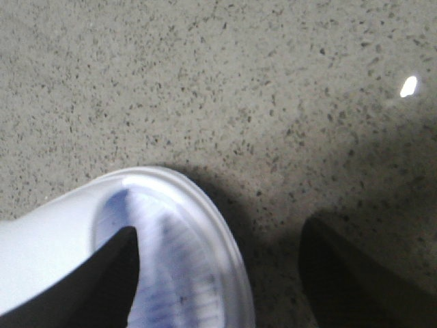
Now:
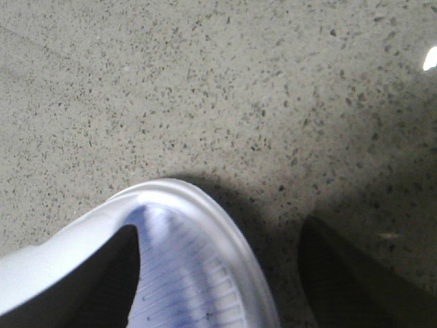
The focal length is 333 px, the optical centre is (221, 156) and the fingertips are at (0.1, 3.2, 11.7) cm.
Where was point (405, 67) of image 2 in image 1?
[384, 92]
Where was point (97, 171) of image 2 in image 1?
[75, 159]
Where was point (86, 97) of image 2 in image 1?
[72, 82]
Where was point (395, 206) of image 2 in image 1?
[363, 220]
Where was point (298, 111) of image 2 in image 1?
[282, 121]
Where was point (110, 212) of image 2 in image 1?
[94, 192]
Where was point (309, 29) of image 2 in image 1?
[301, 44]
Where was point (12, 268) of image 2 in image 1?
out of view
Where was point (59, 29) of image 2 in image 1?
[52, 10]
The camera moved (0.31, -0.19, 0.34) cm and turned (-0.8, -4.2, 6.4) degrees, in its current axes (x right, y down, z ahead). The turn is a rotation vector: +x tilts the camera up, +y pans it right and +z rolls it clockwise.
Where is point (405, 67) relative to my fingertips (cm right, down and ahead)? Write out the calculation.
In image 1: (384, 92)
Lens distortion: small
Without the rotation = (384, 92) rotated by (0.8, 4.2, -6.4) degrees = (407, 65)
Parallax in x = 407 - 405 = 2 px, too small to triangulate
Estimated depth ~ 12.2 cm
Right of the camera = (x - centre x) * depth / focal length = (405 - 221) * 12.2 / 333 = 6.7 cm
Down from the camera = (y - centre y) * depth / focal length = (67 - 156) * 12.2 / 333 = -3.3 cm
From the fingertips = (right, down, depth) - fingertips = (6.7, -3.3, 12.2) - (0.1, 3.2, 11.7) = (6.6, -6.5, 0.5) cm
Would the fingertips close on that exact spot? no
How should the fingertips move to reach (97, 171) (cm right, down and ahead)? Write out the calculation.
In image 1: (75, 159)
Lens distortion: small
Without the rotation = (75, 159) rotated by (0.8, 4.2, -6.4) degrees = (104, 169)
Parallax in x = 104 - 97 = 7 px, too small to triangulate
Estimated depth ~ 19.9 cm
Right of the camera = (x - centre x) * depth / focal length = (97 - 221) * 19.9 / 333 = -7.4 cm
Down from the camera = (y - centre y) * depth / focal length = (171 - 156) * 19.9 / 333 = 0.9 cm
From the fingertips = (right, down, depth) - fingertips = (-7.4, 0.9, 19.9) - (0.1, 3.2, 11.7) = (-7.5, -2.3, 8.2) cm
Would the fingertips close on that exact spot? no
